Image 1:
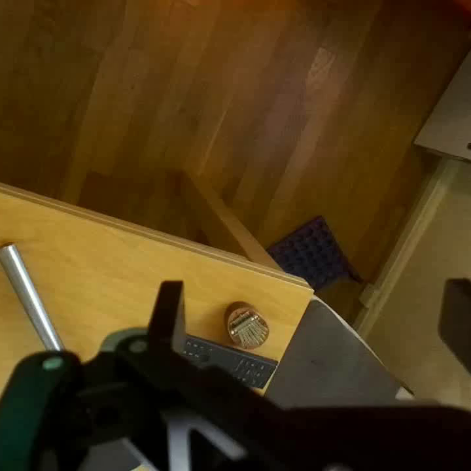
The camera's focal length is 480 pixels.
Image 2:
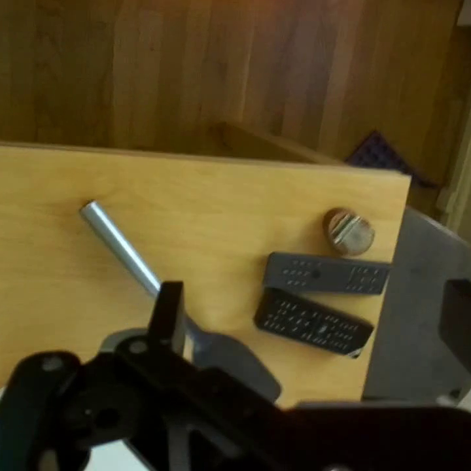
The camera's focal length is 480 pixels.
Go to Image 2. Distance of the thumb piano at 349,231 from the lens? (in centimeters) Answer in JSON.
{"value_cm": 55.1}

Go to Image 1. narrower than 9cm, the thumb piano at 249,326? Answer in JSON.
{"value": true}

